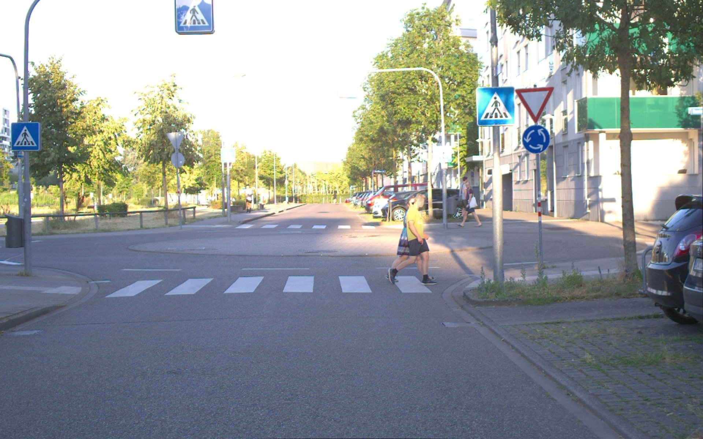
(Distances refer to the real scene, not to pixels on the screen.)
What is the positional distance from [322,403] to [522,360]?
11.1 feet

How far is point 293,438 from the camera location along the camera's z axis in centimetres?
811

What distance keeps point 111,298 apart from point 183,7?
25.4ft

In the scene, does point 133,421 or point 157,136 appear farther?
point 157,136

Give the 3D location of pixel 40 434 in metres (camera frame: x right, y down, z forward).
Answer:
(-2.08, 1.47, 8.43)

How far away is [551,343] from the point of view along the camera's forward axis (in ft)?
43.6

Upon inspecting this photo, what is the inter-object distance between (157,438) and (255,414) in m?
1.01

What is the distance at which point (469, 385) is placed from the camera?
34.1ft

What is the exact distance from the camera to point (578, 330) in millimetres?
14396

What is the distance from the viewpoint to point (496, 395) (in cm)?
990

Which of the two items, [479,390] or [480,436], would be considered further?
[479,390]

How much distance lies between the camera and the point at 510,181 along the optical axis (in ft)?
255

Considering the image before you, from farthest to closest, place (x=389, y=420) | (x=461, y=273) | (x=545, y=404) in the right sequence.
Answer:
(x=461, y=273) → (x=545, y=404) → (x=389, y=420)

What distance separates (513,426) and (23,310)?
10511mm

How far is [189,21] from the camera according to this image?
26380 millimetres

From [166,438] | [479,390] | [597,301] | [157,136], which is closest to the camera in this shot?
[166,438]

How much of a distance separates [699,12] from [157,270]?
13.9 m

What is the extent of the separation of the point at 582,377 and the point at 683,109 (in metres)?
38.6

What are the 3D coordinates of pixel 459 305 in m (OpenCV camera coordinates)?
(1.67, 1.35, 18.96)

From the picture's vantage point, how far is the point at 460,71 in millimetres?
52463

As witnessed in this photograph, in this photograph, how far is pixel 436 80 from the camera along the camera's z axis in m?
55.4

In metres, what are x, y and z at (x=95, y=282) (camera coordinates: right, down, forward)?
(-5.16, 1.36, 25.44)

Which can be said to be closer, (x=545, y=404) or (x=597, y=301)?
(x=545, y=404)
